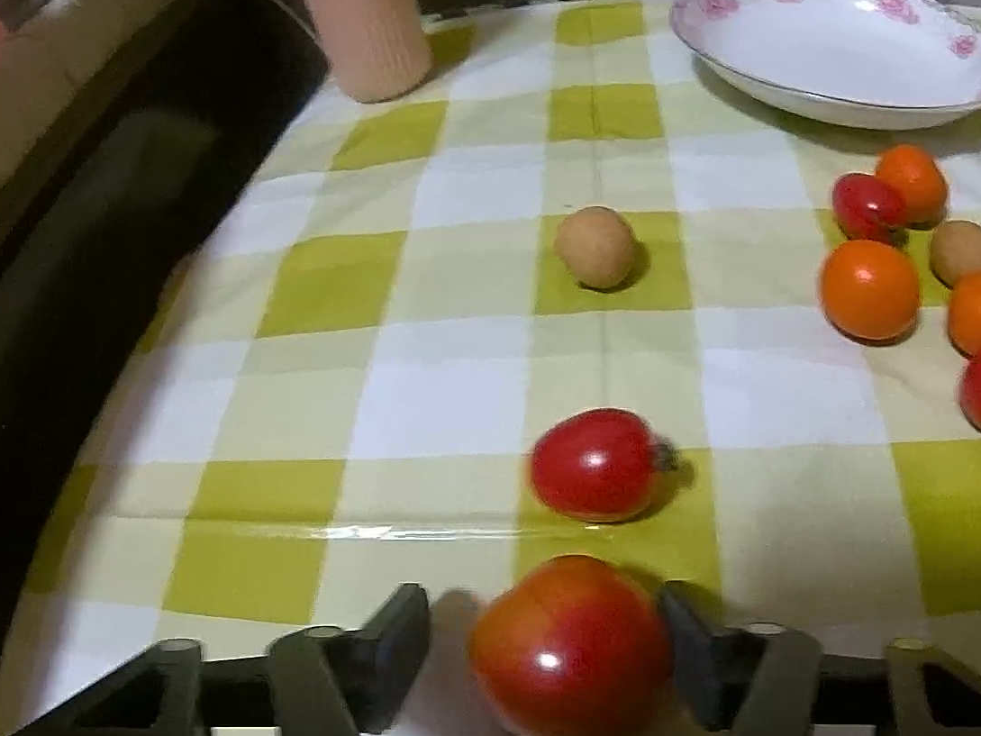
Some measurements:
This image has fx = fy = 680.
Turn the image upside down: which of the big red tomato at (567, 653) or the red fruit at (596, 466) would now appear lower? The red fruit.
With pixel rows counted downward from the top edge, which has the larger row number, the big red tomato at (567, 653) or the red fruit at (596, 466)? The big red tomato.
